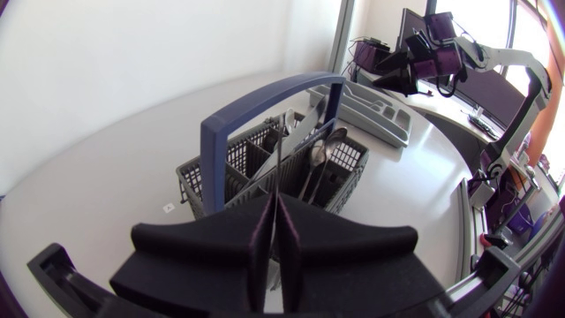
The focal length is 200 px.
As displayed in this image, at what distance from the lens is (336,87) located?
256 millimetres

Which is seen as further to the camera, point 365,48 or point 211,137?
point 365,48

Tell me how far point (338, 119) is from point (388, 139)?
0.167 metres

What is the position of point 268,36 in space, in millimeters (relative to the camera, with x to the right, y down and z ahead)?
(-25, -490, 820)

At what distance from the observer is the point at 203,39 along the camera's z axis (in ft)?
1.929

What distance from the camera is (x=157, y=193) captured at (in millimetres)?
301

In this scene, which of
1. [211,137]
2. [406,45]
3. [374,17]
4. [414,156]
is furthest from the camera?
[374,17]

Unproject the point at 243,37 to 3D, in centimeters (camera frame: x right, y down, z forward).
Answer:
(-12.4, -42.8, 71.7)

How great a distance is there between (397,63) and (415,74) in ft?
0.247

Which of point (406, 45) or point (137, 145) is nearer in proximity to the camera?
point (137, 145)

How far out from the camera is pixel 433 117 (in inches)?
38.80

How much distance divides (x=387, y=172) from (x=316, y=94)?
0.318 meters

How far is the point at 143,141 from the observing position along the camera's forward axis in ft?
1.330

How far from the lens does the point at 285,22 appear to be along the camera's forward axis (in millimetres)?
855

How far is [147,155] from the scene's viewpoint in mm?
370

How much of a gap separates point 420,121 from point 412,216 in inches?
23.66

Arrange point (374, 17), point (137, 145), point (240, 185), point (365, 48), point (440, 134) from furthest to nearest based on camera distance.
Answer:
point (374, 17) → point (365, 48) → point (440, 134) → point (137, 145) → point (240, 185)

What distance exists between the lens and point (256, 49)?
0.807 metres

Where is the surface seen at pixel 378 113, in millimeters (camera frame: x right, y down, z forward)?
(331, -97, 571)

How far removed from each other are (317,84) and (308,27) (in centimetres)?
104.4

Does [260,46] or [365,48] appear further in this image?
[365,48]

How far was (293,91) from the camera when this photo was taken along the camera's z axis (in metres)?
0.162

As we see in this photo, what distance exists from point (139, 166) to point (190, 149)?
0.395 feet
